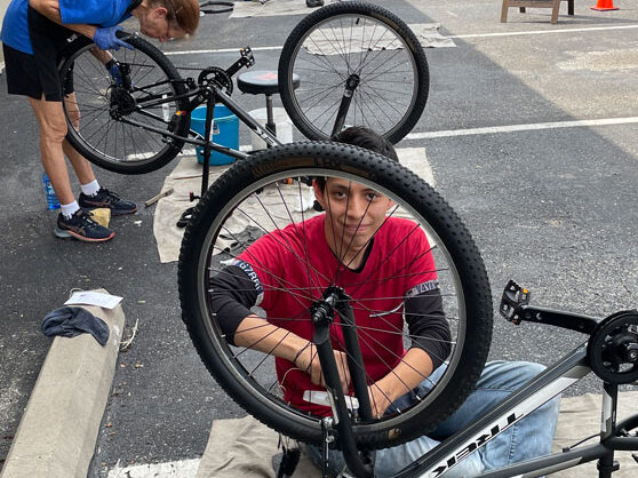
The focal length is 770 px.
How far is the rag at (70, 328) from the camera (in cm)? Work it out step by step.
Opposite edges: (41, 322), (109, 332)
Real size ≈ 28.9 cm
Size in the image = √((109 - 41)² + (332 - 322)²) = 69 px
Depth = focal length × real size / size in the image = 770 × 28.9 / 69 = 322.5 cm
